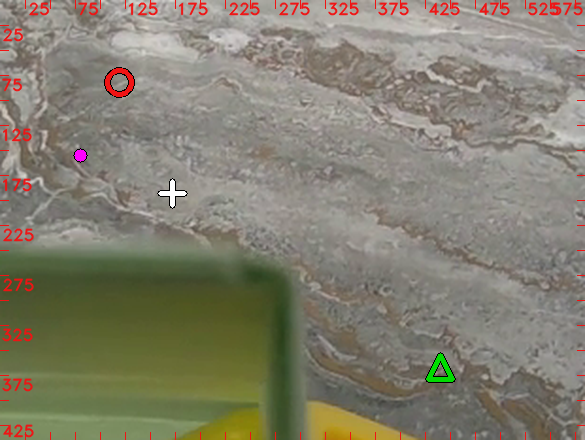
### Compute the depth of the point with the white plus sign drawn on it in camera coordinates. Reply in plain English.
That's 24.2cm.

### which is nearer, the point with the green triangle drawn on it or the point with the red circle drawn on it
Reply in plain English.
Going with the point with the green triangle drawn on it.

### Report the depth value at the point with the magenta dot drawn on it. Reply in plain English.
Somewhere near 25.5cm.

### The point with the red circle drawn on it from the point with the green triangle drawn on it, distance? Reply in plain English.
Roughly 16.0cm in a straight line.

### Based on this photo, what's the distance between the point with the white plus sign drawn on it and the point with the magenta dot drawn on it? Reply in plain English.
It's about 3.9cm.

